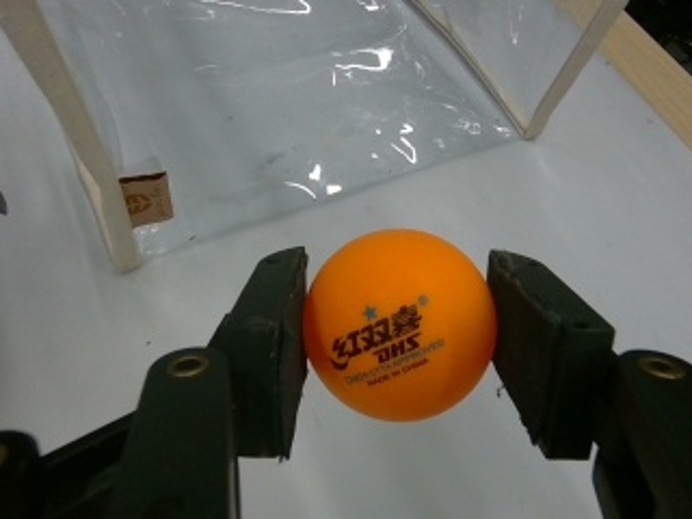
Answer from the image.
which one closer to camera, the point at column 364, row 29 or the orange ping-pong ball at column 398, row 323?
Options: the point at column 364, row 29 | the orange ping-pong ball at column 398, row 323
the orange ping-pong ball at column 398, row 323
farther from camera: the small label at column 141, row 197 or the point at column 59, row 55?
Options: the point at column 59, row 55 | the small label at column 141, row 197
the small label at column 141, row 197
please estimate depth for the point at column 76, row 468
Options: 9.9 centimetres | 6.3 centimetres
6.3 centimetres
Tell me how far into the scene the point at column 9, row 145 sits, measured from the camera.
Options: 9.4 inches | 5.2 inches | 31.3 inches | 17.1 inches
9.4 inches
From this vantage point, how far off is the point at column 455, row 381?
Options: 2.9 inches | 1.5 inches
2.9 inches
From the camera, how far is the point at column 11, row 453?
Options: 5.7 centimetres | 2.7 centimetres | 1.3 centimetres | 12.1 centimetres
5.7 centimetres
